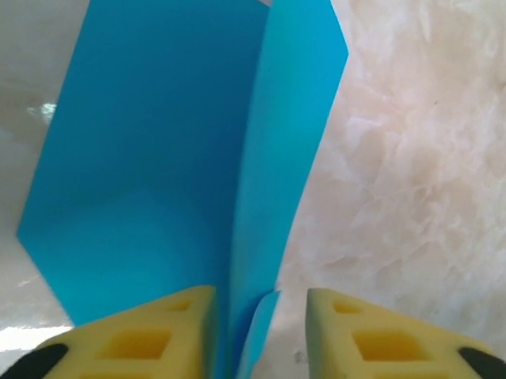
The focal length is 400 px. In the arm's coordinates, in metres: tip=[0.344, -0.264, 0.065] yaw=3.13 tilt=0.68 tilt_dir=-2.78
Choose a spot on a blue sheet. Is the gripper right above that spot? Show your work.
Blue sheet: pixel (162, 195)
Going straight down, the gripper lands at: (175, 237)
Offset right in the image ≈ -0.004 m
Offset up in the image ≈ 0.015 m
Image right, in the arm's axes = (cos(yaw), sin(yaw)) = (cos(3.13), sin(3.13)) = (-1.000, 0.012)
Image up, in the arm's axes = (-sin(yaw), cos(yaw)) = (-0.012, -1.000)
Move = offset right × image right + offset up × image up = -0.004 × (-1.000, 0.012) + 0.015 × (-0.012, -1.000) = (0.004, -0.015) m
Goal = tip + move = (0.344, -0.264) + (0.004, -0.015) = (0.348, -0.279) m
Distance to move = √(0.004² + (-0.015)²) = 0.016 m
Lined up (within 0.02 m)? 0.016 < 0.02, so yes
